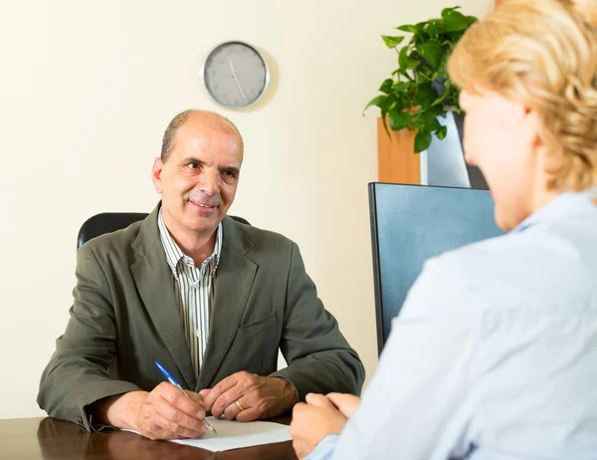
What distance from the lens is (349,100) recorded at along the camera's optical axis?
397 centimetres

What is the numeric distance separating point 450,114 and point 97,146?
1.73m

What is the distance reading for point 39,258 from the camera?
3291 millimetres

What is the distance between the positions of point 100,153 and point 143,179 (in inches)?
8.9

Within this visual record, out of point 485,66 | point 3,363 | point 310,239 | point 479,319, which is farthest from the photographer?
point 310,239

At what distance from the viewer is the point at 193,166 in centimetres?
204

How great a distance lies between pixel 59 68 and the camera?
11.1 ft

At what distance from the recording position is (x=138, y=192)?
11.4ft

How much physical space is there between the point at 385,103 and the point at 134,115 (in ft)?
3.98

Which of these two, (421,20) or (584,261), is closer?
(584,261)

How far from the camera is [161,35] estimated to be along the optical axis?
11.7 feet

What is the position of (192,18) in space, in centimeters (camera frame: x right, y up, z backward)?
(-52, 103, -362)

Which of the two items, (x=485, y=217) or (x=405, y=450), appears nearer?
(x=405, y=450)

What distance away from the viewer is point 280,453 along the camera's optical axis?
46.8 inches

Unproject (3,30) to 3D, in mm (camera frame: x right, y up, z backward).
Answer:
(-1303, 881, -3270)

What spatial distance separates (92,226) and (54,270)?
1354 mm

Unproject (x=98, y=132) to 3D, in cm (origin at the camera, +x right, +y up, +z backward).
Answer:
(-93, 45, -343)

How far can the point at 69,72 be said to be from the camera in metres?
3.39

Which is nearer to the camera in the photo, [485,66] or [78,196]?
[485,66]

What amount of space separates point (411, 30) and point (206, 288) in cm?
214

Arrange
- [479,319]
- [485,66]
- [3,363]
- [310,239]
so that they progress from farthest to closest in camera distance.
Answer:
[310,239]
[3,363]
[485,66]
[479,319]

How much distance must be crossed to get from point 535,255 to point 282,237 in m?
1.47

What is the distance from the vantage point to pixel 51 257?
10.9ft
